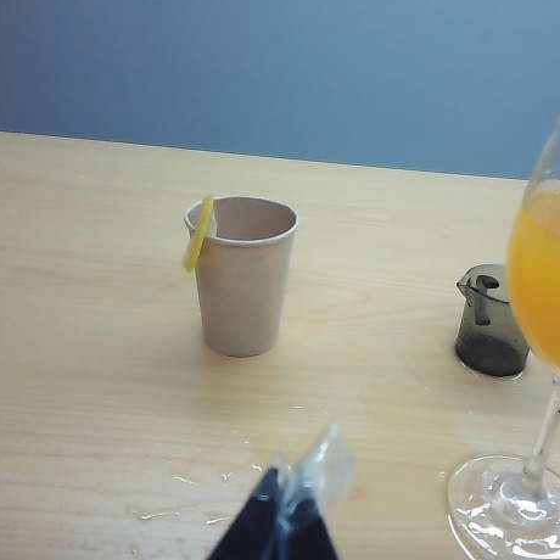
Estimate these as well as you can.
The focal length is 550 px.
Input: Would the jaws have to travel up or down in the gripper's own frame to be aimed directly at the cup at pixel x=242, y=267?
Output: Move the gripper down.
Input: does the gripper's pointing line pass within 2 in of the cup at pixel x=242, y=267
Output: nope
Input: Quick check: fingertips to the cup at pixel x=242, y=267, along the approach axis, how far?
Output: The cup at pixel x=242, y=267 is 232 mm ahead.
